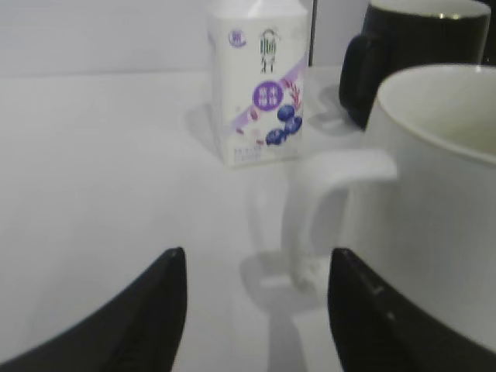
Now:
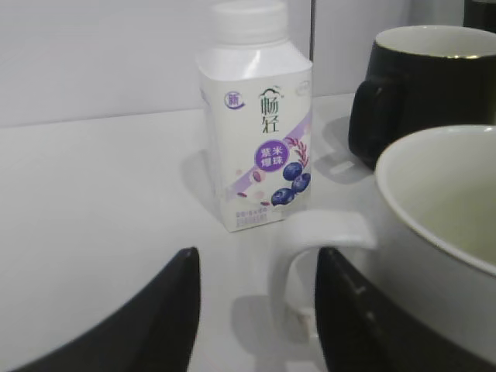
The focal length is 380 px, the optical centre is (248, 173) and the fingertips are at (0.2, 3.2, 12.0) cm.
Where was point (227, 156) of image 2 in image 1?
[228, 93]
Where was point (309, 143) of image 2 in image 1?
[302, 88]
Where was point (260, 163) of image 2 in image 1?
[257, 102]
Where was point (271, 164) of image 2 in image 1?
[267, 104]
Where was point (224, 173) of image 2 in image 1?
[224, 109]
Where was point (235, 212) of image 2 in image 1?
[234, 149]
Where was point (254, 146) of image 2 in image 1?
[253, 85]
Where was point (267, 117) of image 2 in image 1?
[266, 57]
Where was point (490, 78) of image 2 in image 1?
[470, 40]
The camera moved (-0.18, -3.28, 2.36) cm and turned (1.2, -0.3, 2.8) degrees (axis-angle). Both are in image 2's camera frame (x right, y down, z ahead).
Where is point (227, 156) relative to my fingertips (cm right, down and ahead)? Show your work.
Match in image 1: (228, 93)
Lens distortion: small
Without the rotation = (228, 93) rotated by (-1.2, 0.3, -2.8) degrees = (226, 102)
Shift in y = 102 − 156 = -54 px
Pixels from centre = 102 − 173 = -71 px
Depth = (focal length × move down − pixels from centre × move ahead) / shift = (380 × (-3.28) − (-71) × 2.36) / (-54) = (-1246.4 − (-167.56)) / (-54) = -1078.84 / (-54) = 20.0 cm
Right of the camera = (x − centre x) × depth / focal length = (227 − 248) × 20.0 / 380 = -1.1 cm
Down from the camera = (y − centre y) × depth / focal length = (156 − 173) × 20.0 / 380 = -0.9 cm
Offset = (right, down, depth) − fingertips = (-1.1, -0.9, 20.0) − (0.2, 3.2, 12.0) = (-1.3, -4.1, 8.0) cm
Between the fingers? no
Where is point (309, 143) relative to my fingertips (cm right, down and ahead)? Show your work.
Match in image 1: (302, 88)
Lens distortion: small
Without the rotation = (302, 88) rotated by (-1.2, 0.3, -2.8) degrees = (300, 94)
Shift in y = 94 − 143 = -49 px
Pixels from centre = 94 − 173 = -79 px
Depth = (focal length × move down − pixels from centre × move ahead) / shift = (380 × (-3.28) − (-79) × 2.36) / (-49) = (-1246.4 − (-186.44)) / (-49) = -1059.96 / (-49) = 21.6 cm
Right of the camera = (x − centre x) × depth / focal length = (309 − 248) × 21.6 / 380 = 3.5 cm
Down from the camera = (y − centre y) × depth / focal length = (143 − 173) × 21.6 / 380 = -1.7 cm
Offset = (right, down, depth) − fingertips = (3.5, -1.7, 21.6) − (0.2, 3.2, 12.0) = (3.3, -4.9, 9.6) cm
Between the fingers? no
